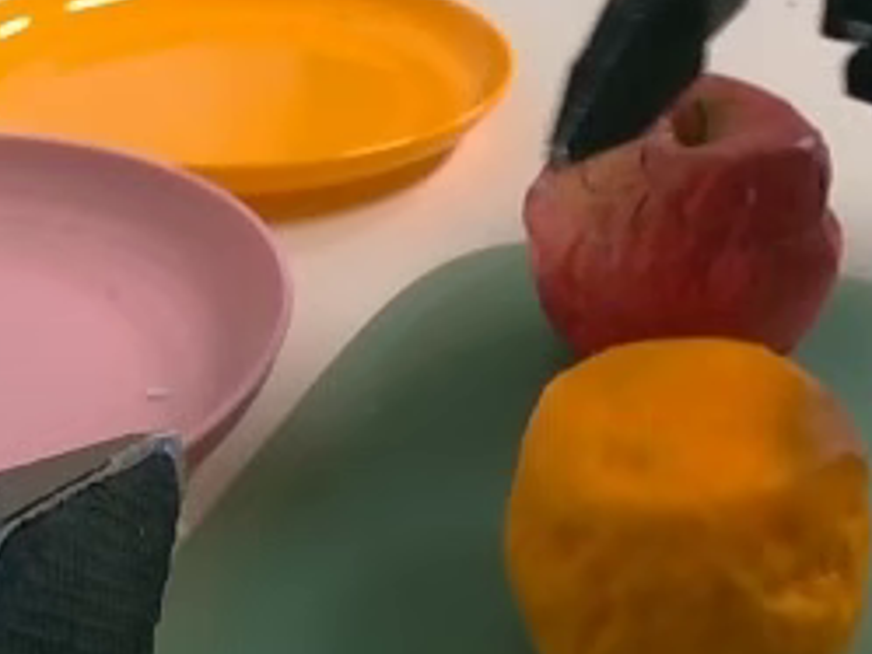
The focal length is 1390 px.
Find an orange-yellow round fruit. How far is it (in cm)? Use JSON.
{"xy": [691, 505], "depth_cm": 22.1}
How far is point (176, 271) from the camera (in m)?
0.361
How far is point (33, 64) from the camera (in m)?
0.489
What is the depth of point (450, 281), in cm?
38.3
